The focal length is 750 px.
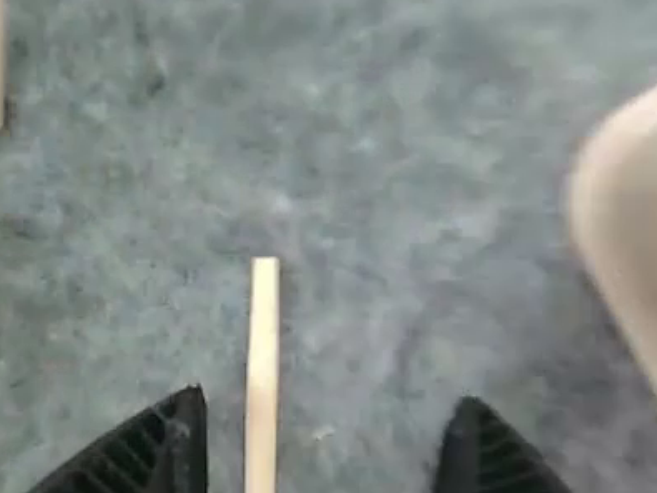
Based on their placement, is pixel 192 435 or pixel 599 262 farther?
pixel 599 262

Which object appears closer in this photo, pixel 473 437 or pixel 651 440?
pixel 473 437

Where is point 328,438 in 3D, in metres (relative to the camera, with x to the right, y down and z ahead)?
(0.000, 0.037, 0.142)

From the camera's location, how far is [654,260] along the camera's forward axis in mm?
127

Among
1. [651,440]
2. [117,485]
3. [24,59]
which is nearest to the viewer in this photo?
[117,485]

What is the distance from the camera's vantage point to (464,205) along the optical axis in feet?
0.469

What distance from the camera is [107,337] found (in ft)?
0.436

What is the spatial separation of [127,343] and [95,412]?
1.4cm

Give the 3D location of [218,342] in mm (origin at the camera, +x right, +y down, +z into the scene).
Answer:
(-20, 18, 136)

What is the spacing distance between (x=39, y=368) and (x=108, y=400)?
0.045ft

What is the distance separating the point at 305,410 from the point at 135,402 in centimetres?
3.2

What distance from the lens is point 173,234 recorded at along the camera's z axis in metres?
0.134

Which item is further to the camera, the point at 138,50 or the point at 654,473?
the point at 654,473

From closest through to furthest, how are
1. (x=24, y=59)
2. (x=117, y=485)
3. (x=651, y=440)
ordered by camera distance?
1. (x=117, y=485)
2. (x=24, y=59)
3. (x=651, y=440)

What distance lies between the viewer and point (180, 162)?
0.133 m

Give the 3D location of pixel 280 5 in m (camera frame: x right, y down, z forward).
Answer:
(-0.009, -0.042, 0.135)

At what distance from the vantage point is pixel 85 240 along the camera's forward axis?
131mm

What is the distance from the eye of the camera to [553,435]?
0.149m

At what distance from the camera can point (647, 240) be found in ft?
0.416

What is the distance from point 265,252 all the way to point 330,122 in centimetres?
2.6

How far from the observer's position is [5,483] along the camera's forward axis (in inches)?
5.18
